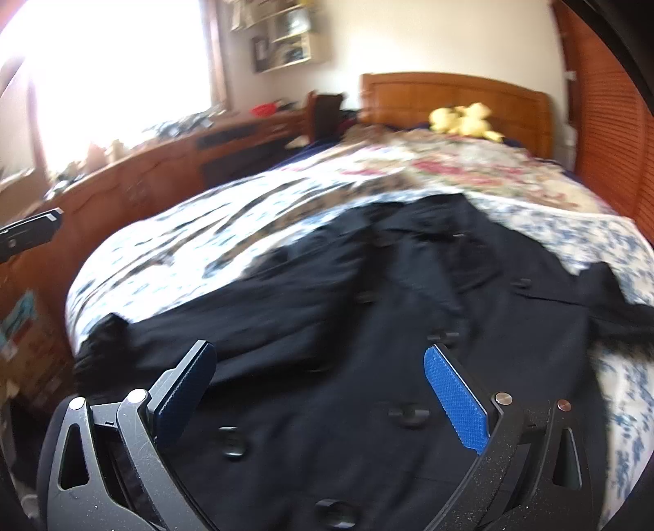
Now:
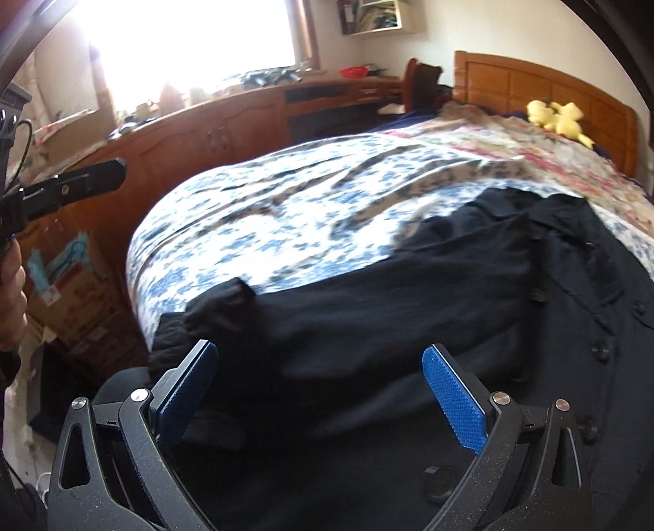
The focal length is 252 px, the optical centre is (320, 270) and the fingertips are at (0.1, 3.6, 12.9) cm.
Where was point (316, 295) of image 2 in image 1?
[163, 320]
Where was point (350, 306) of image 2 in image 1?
[184, 325]
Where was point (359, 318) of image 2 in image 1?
[187, 331]
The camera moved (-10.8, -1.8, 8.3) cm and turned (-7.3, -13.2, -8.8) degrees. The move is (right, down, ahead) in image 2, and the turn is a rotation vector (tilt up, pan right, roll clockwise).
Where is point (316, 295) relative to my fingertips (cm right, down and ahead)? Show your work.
Match in image 1: (163, 320)
Lens distortion: too large to triangulate
Depth ≈ 17.3 cm
Right of the camera = (x - centre x) * depth / focal length = (316 - 320) * 17.3 / 252 = -0.3 cm
Down from the camera = (y - centre y) * depth / focal length = (295 - 270) * 17.3 / 252 = 1.7 cm
Offset = (right, down, depth) - fingertips = (-0.3, 1.7, 17.3) - (0.1, 3.6, 12.9) = (-0.4, -1.9, 4.4) cm
Between the fingers? no
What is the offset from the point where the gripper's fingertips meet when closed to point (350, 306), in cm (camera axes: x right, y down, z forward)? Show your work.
Match in image 1: (184, 325)
Lens distortion: too large to triangulate
Depth ≈ 16.8 cm
Right of the camera = (x - centre x) * depth / focal length = (350 - 320) * 16.8 / 252 = 2.0 cm
Down from the camera = (y - centre y) * depth / focal length = (306 - 270) * 16.8 / 252 = 2.4 cm
Offset = (right, down, depth) - fingertips = (2.0, 2.4, 16.8) - (0.1, 3.6, 12.9) = (1.9, -1.2, 3.9) cm
Between the fingers? no
